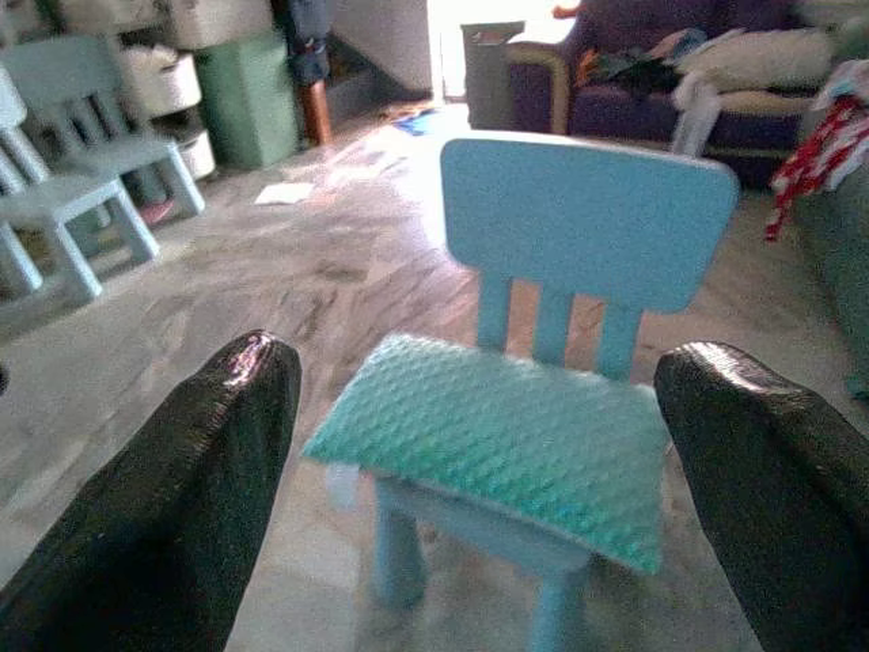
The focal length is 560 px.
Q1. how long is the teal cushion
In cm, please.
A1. Measured end to end, the teal cushion is approximately 39.5 centimetres.

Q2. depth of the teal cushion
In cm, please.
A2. Seen from the camera, the teal cushion lies at a depth of 63.0 centimetres.

